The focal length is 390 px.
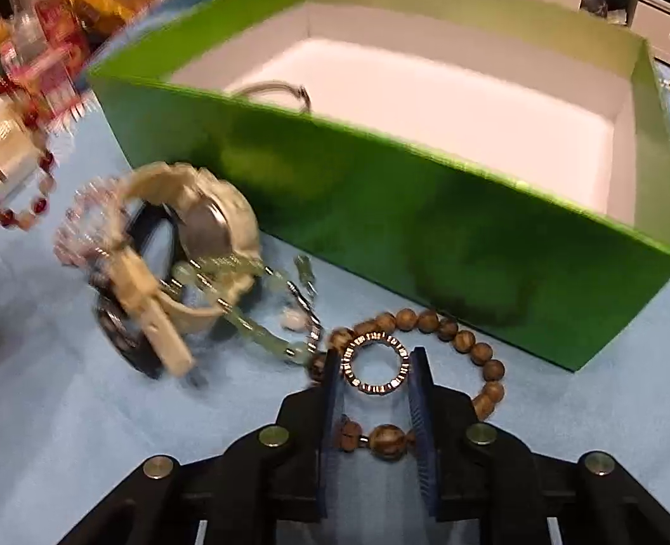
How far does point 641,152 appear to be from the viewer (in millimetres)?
128

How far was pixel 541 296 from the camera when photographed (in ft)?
0.349

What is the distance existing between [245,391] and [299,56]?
0.874 ft

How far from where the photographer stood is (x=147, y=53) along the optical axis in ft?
0.638

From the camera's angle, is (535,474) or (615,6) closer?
(535,474)

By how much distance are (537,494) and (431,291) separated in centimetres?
9.0

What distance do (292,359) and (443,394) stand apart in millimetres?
62

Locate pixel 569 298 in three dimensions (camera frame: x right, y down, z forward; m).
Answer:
(0.068, 0.008, 0.100)

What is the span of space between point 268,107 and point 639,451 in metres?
0.180

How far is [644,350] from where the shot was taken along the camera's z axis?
0.125m

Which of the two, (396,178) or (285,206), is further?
(285,206)

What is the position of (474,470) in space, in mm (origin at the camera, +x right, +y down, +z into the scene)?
(27, 41, 69)

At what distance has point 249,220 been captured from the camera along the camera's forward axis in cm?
14.7

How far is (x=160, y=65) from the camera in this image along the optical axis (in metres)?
0.208

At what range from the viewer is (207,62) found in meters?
0.238

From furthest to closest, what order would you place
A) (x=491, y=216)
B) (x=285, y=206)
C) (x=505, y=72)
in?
(x=505, y=72) → (x=285, y=206) → (x=491, y=216)

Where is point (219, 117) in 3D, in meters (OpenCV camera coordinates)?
(-0.043, -0.055, 0.129)

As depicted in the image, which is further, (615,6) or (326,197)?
(615,6)

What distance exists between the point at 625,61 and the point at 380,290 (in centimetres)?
22.1

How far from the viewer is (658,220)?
3.48 inches

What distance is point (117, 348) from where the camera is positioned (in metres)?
0.127

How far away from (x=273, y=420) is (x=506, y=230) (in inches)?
3.92

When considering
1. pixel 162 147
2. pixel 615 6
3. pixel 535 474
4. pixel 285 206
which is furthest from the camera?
pixel 615 6
